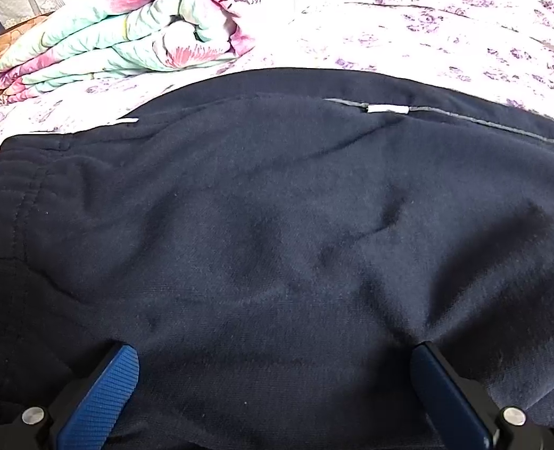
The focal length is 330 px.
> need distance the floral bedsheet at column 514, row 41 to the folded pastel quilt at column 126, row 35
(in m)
0.509 m
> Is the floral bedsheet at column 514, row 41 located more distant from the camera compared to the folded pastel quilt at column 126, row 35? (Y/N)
Y
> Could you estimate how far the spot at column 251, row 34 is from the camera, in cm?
25.2 cm
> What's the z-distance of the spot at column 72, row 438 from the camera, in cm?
5.5 cm
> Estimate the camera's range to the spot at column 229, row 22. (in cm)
25.2 cm
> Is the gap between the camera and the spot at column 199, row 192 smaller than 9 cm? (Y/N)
N
